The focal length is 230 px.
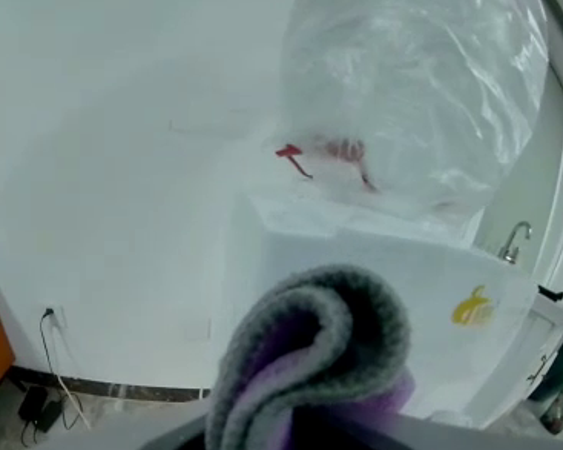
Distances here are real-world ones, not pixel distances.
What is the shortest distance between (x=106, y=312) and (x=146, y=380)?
0.303m

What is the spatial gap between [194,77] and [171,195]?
0.945ft

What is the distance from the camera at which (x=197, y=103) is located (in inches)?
20.49

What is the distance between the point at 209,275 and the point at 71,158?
47.6 cm

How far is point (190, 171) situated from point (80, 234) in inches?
13.42

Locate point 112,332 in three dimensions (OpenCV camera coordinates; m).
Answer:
(-0.527, 0.308, 0.561)

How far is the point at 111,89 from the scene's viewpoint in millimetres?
462

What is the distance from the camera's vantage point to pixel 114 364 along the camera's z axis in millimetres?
578

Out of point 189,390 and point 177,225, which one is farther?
point 189,390

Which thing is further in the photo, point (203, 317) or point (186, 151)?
point (203, 317)

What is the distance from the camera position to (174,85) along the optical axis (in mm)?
499

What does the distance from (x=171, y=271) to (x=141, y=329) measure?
225mm

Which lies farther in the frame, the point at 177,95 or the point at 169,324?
the point at 169,324

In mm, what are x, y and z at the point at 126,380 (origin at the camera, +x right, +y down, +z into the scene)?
(-559, 523, 599)

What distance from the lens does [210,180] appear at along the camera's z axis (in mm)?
563

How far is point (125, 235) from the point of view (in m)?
0.531

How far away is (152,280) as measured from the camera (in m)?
0.568

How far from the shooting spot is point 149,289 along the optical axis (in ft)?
1.871

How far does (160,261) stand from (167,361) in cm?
36.2

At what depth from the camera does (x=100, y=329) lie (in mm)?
548

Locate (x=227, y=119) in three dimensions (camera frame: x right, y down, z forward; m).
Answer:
(-0.124, -0.256, 0.544)
